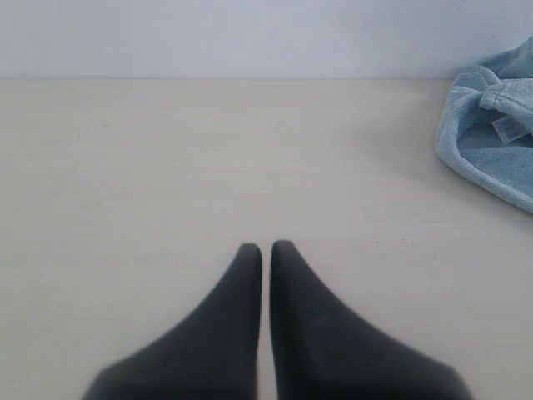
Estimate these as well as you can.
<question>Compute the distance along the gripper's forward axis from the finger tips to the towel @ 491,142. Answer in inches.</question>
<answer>13.8 in</answer>
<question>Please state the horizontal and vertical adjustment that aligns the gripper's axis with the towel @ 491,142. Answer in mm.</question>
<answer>right by 253 mm / down by 50 mm</answer>
